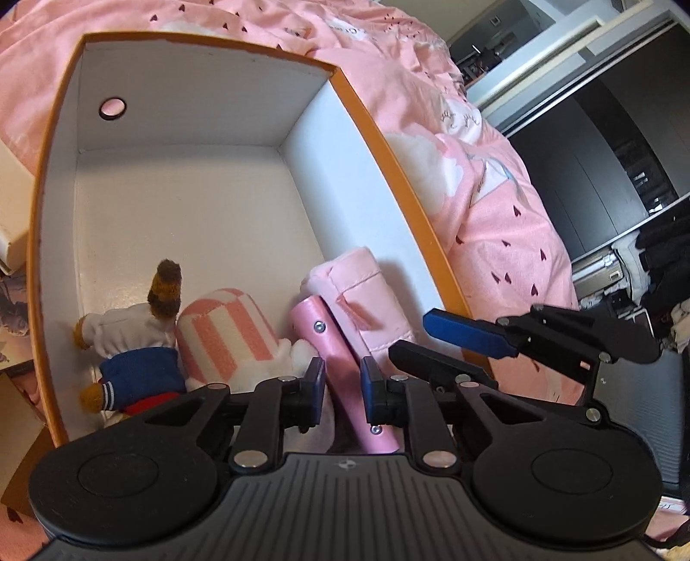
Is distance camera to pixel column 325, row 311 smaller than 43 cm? Yes
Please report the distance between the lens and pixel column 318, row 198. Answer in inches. Pixel column 318, row 198 sits about 11.3 in away.
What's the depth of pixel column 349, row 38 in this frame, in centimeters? About 58.9 cm from the camera.
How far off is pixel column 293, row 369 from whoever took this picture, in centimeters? Approximately 16.6 cm.
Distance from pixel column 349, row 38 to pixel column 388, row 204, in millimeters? ~640 mm
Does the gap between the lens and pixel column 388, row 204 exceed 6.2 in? Yes
